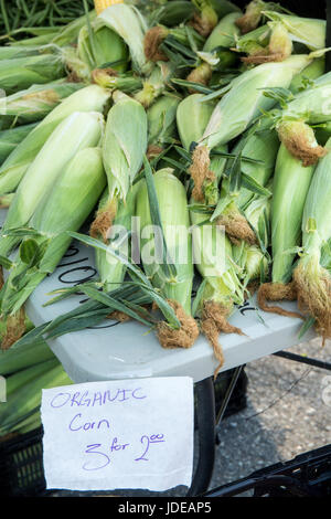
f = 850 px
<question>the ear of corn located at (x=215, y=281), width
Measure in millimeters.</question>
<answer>55 mm</answer>
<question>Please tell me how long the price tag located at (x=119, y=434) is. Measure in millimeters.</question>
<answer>184 mm</answer>
